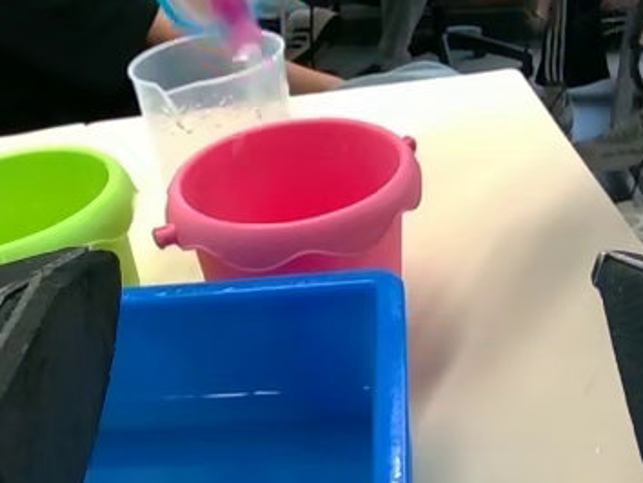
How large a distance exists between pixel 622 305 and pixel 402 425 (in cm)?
9.4

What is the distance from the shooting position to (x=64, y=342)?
7.2 centimetres

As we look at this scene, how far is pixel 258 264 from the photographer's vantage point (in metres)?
0.281

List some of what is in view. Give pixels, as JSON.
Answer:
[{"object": "clear cup", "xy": [207, 91]}]

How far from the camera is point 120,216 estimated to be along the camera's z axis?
0.314 m

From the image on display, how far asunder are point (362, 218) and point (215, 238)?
5.9 centimetres

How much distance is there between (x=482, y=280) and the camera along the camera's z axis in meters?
0.368

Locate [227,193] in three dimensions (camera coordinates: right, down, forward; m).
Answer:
(-0.045, -0.023, 0.345)

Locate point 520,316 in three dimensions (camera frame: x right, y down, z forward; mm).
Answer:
(96, 37, 341)

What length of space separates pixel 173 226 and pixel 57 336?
23.2 centimetres

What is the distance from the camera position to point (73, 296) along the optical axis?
76 millimetres

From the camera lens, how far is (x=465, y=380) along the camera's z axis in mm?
310

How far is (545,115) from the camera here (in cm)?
50.6

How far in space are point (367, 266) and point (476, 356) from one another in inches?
2.95

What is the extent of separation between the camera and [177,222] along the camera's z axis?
0.978 ft
